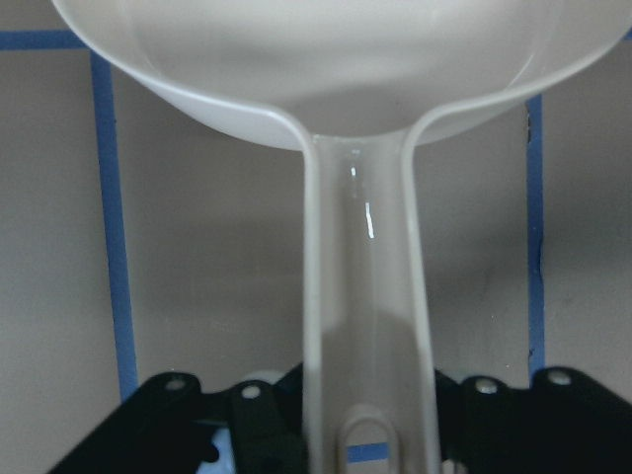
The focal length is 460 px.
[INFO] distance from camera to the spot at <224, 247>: 0.254 m
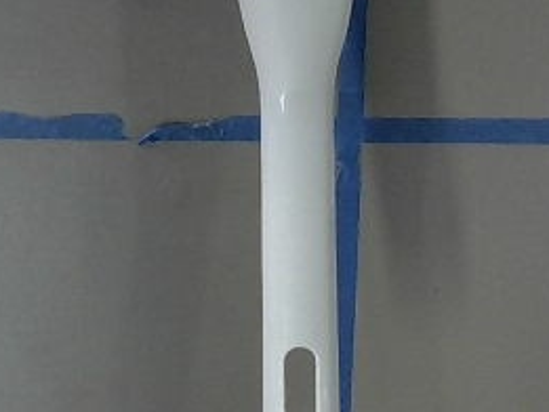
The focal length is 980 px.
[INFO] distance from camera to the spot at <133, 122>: 0.361 m
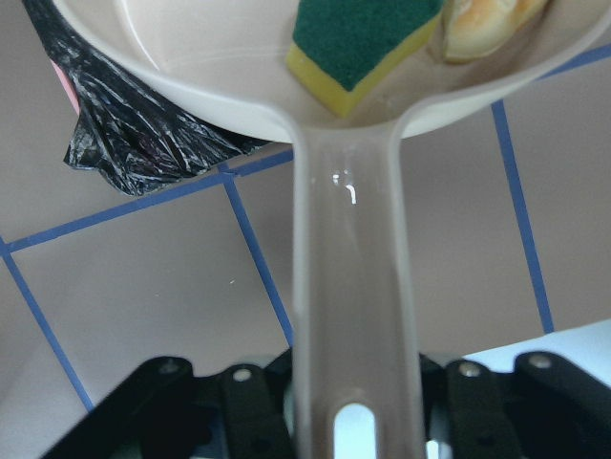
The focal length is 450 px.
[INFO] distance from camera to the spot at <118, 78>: 0.281 m
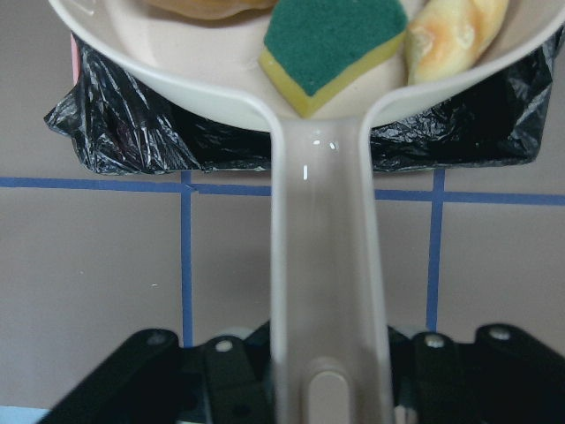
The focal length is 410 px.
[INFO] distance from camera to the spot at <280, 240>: 0.125 m
